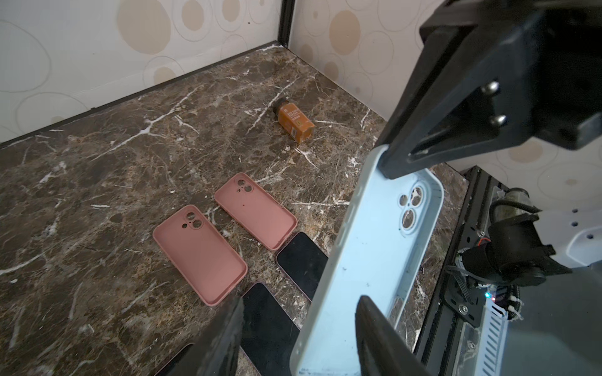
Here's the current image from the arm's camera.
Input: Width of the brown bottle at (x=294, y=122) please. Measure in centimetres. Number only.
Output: 5
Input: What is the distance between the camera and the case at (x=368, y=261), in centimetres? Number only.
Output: 15
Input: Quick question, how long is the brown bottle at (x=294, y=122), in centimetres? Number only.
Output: 11
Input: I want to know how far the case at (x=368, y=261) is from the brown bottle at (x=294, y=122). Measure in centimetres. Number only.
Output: 38
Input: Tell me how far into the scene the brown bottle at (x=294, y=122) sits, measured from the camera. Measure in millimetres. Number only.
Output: 470
